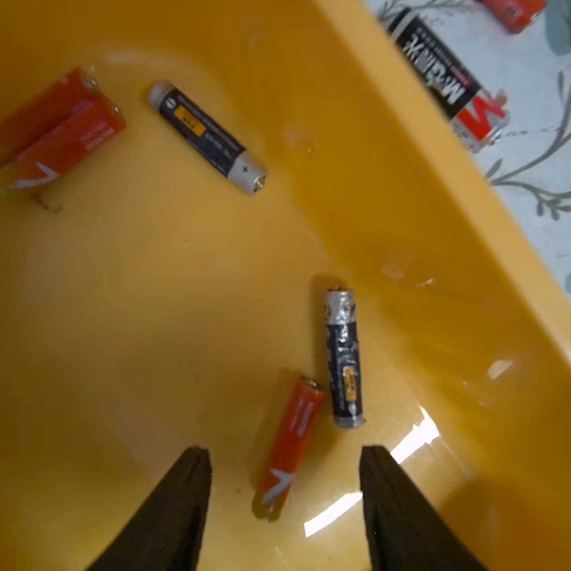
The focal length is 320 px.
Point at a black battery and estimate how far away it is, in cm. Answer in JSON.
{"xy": [338, 298], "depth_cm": 9.6}
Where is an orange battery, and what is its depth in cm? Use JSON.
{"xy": [307, 399], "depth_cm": 9.9}
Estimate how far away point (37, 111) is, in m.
0.096
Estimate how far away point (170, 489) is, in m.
0.065
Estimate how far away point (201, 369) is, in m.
0.102
